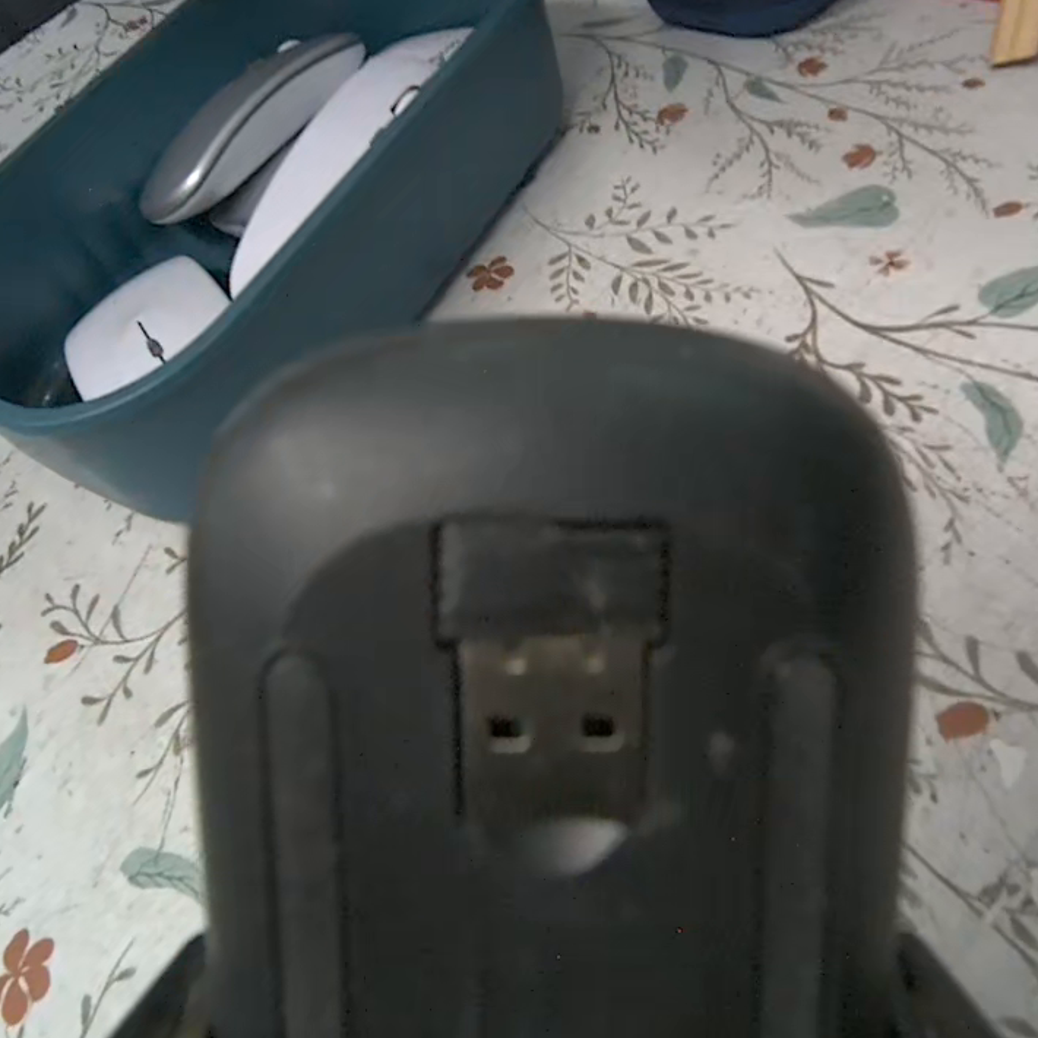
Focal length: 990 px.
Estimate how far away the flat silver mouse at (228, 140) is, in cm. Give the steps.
Physical span ≈ 9.9 cm
Endpoints: (149, 220), (336, 33)
Apparent span = √((336 - 149)² + (220 - 33)²) = 264 px
Distance from the camera = focal length × physical span / apparent span = 990 × 9.9 / 264 = 37.1 cm
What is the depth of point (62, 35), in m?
0.604
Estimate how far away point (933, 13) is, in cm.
35.7
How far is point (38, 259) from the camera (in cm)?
36.5
